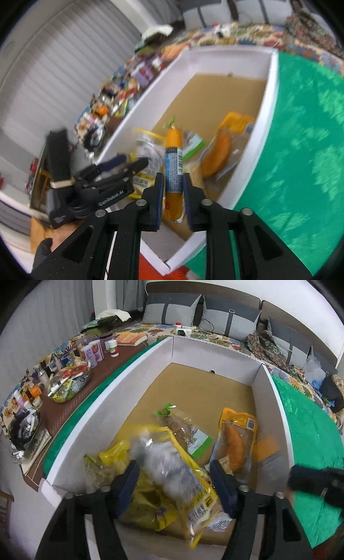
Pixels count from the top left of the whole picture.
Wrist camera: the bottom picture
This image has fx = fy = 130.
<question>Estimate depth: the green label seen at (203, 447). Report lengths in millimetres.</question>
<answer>250 millimetres</answer>
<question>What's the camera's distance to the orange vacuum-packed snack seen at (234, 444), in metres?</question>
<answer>0.238 metres</answer>
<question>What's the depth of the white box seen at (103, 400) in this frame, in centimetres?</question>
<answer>17.9 centimetres</answer>
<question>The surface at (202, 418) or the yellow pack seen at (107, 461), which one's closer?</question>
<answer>the yellow pack seen at (107, 461)</answer>
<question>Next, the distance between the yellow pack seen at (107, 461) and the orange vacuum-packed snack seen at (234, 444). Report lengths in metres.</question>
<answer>0.230 metres</answer>
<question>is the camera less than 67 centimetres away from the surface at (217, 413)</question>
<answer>yes</answer>
